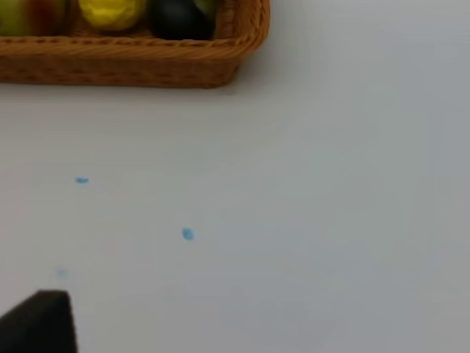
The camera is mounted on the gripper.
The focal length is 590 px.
Prompt: Which way is the orange-tan basket @ (83, 56) from the fingertips, left or right, and how far?
Response: Left 16.6 cm.

Prompt: In gripper-forward terms, how far away is the orange-tan basket @ (83, 56) from the tips?
Response: 38.4 cm.

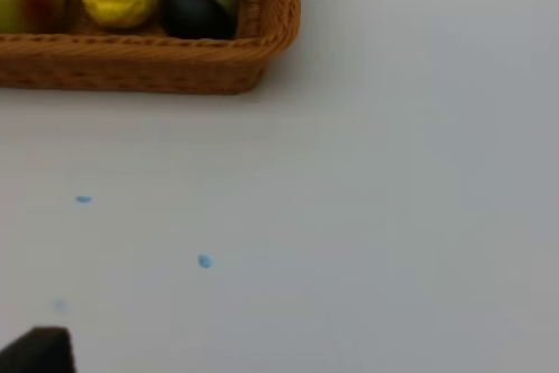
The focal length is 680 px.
Prompt: Which way is the orange-tan basket @ (82, 59) from the fingertips, left or right, and how far?
Response: Left 16.9 cm.

Prompt: In gripper-forward terms, how far away is the orange-tan basket @ (82, 59) from the tips?
Response: 38.7 cm.

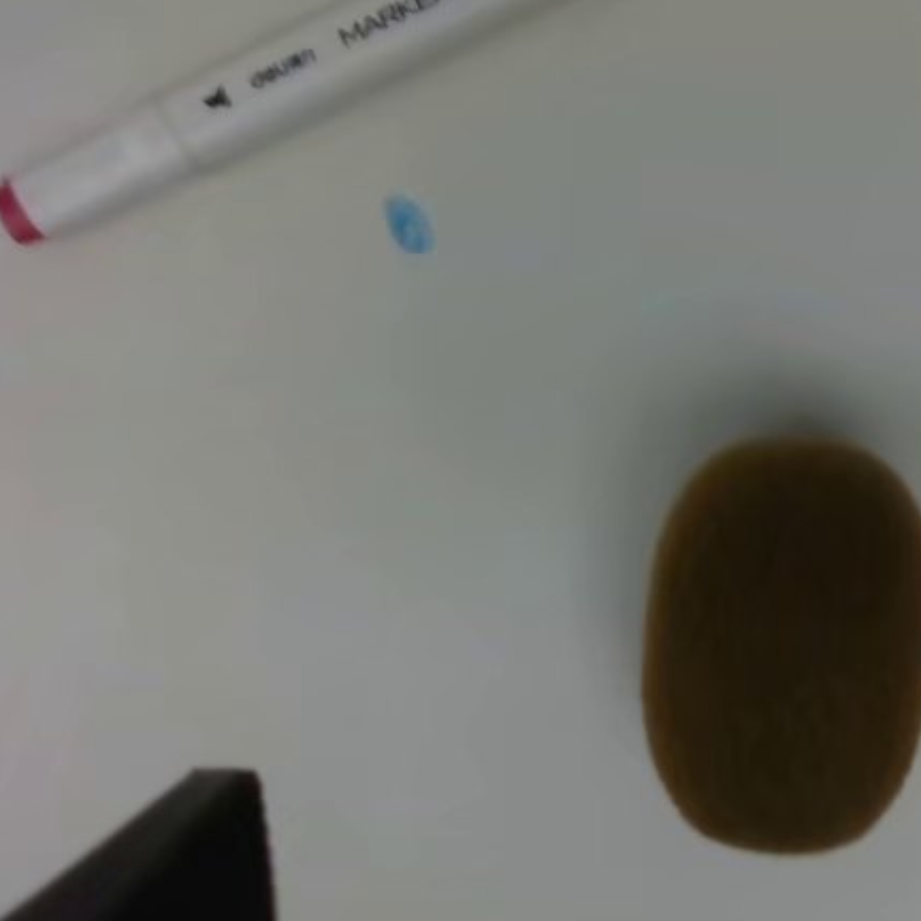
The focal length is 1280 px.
Prompt: Which way is the matte brown oval kiwi @ (796, 598) from the fingertips, left or right, and how far?
Response: Right 2.4 cm.

Prompt: In gripper-forward terms, how far away is the matte brown oval kiwi @ (796, 598) from the tips?
Response: 11.1 cm.

